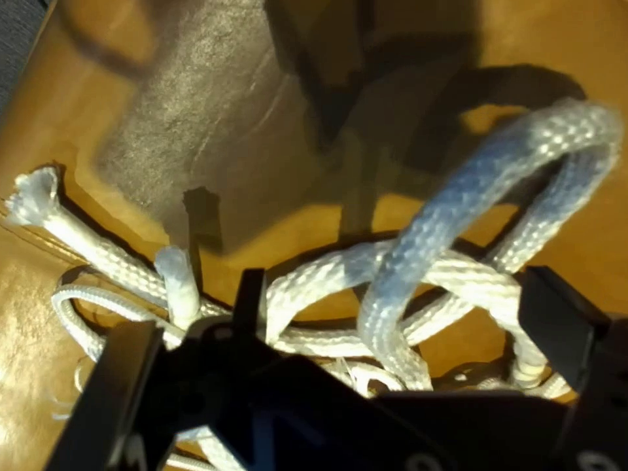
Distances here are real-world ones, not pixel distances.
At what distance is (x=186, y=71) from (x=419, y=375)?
0.176 metres

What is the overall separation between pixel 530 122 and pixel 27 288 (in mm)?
223

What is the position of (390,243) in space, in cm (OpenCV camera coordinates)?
(3.4, 0.4, 21.1)

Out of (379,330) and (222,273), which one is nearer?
(379,330)

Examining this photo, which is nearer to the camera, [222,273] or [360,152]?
[360,152]

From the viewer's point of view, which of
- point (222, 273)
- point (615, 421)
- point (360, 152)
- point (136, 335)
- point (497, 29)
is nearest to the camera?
point (615, 421)

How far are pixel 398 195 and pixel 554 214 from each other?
0.062 m

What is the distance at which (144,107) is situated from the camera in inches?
7.12

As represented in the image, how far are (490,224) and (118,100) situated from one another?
0.159 m

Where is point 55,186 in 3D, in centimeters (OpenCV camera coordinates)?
(-10.3, -2.0, 19.1)

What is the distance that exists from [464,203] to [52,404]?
0.791 feet

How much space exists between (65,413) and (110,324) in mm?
71

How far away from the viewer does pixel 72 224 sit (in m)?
0.197

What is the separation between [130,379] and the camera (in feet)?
0.311

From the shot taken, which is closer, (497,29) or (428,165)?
(497,29)

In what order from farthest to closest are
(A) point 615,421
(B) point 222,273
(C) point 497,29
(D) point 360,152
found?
(B) point 222,273 > (D) point 360,152 > (C) point 497,29 > (A) point 615,421

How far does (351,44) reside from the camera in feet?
0.557

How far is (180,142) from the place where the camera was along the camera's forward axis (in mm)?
188

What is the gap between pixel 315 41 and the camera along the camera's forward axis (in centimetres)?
16.9

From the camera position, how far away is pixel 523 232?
20.1 cm

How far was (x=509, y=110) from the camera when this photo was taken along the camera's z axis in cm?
18.4

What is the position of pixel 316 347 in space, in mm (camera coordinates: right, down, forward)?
(1, 57, 246)

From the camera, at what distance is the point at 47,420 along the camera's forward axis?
26.7cm
